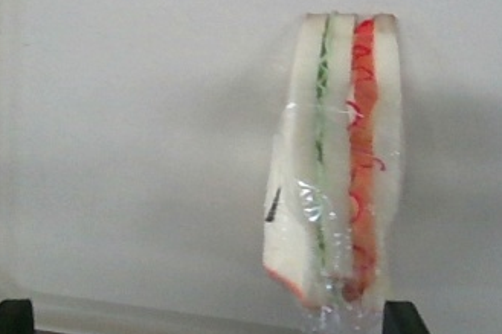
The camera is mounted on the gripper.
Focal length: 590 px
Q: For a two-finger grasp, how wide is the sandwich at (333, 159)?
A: Something like 5.9 centimetres.
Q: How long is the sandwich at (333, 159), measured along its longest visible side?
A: Roughly 14.0 centimetres at its longest.
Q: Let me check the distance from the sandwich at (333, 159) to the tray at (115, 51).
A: It's about 13.2 centimetres.
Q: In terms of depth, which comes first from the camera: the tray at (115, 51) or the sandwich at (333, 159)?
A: The sandwich is nearer.
